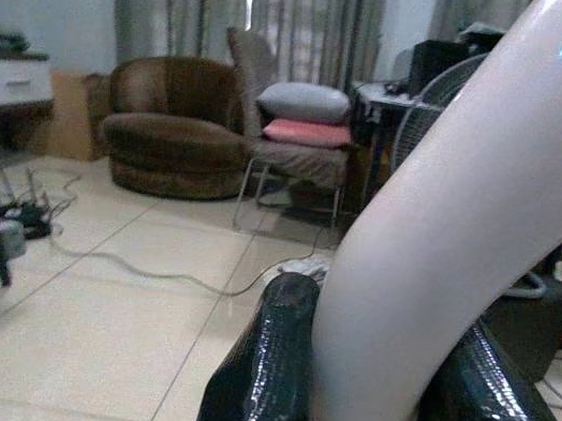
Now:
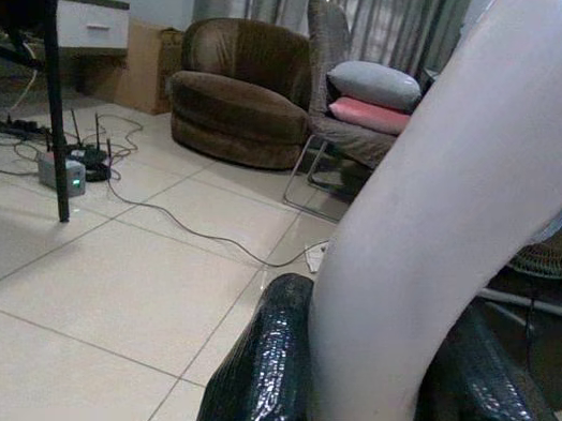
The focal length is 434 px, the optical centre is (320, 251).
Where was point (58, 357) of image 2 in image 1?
out of view
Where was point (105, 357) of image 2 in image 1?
[68, 417]
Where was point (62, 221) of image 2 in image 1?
[4, 285]
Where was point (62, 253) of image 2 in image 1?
[9, 318]
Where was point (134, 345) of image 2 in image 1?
[98, 399]
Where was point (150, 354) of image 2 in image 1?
[116, 405]
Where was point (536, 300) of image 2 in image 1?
hidden
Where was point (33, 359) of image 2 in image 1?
out of view
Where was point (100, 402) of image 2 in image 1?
out of view
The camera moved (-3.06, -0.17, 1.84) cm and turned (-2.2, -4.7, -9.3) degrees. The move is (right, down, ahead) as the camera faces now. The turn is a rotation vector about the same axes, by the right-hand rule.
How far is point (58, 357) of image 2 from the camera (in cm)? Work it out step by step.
Match in image 1: out of view, so can't triangulate
Depth ≈ 88.5 cm
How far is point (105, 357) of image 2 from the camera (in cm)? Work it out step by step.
Match in image 1: (68, 417)
Lens distortion: small
Without the rotation = (68, 417) rotated by (2.2, 4.7, 9.3) degrees = (96, 354)
Shift in x = 96 − 105 = -9 px, too small to triangulate
Depth ≈ 91.3 cm
